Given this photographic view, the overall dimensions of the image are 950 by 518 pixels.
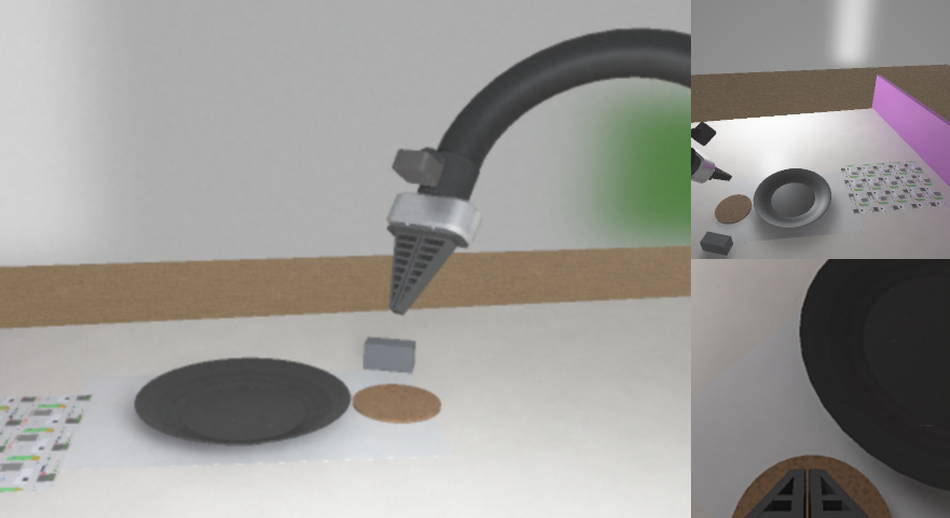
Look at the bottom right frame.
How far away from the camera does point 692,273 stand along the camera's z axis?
321 mm

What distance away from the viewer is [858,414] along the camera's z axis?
0.25 metres

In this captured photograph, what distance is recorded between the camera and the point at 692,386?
0.911 ft

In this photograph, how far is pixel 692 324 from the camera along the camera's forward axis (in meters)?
0.30

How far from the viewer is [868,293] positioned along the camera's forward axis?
0.31m

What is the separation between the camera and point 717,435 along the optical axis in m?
0.26

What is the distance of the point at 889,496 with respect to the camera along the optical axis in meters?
0.25
